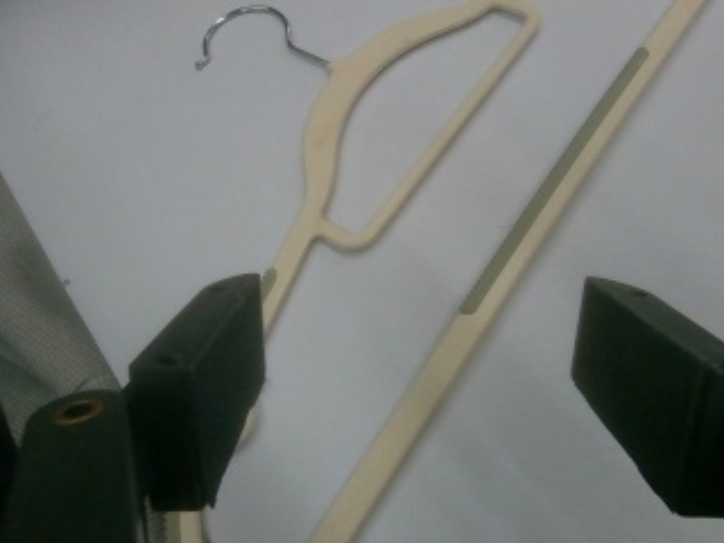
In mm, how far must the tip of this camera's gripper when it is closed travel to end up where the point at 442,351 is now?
70

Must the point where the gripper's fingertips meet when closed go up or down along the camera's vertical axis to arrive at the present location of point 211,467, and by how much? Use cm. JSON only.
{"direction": "down", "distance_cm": 2.2}

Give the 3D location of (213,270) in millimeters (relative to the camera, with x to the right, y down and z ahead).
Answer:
(-62, 0, 208)

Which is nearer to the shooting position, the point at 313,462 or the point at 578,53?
the point at 313,462

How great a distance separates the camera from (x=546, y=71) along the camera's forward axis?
22.5 cm

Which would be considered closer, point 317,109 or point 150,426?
point 150,426

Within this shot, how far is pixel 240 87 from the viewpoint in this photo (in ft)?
0.82

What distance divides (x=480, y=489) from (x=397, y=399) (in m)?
0.04

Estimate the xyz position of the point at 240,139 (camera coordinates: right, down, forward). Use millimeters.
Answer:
(-57, -63, 235)

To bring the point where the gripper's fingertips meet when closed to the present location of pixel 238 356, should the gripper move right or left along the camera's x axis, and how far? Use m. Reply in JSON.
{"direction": "left", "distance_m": 0.033}

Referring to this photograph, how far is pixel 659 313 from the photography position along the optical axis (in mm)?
79

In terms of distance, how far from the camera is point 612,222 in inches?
7.49

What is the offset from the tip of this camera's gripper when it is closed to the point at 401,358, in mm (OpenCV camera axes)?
(3, 26, 69)

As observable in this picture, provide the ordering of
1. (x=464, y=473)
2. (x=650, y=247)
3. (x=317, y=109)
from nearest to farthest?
(x=464, y=473) < (x=650, y=247) < (x=317, y=109)

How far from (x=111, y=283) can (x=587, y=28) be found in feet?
0.82

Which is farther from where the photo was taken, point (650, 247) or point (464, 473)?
point (650, 247)

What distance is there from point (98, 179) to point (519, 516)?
231 millimetres

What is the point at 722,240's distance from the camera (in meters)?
0.18

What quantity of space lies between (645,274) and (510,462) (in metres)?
0.09

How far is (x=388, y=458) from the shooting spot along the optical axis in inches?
6.53

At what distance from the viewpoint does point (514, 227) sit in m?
0.19

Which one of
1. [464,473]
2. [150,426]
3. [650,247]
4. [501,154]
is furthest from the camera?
[501,154]

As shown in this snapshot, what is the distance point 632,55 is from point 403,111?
0.355ft

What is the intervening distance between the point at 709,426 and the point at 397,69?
8.41 inches

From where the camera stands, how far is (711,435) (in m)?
0.07

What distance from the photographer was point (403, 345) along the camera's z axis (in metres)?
0.18

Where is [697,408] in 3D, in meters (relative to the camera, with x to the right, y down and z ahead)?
(0.045, 0.018, 0.065)
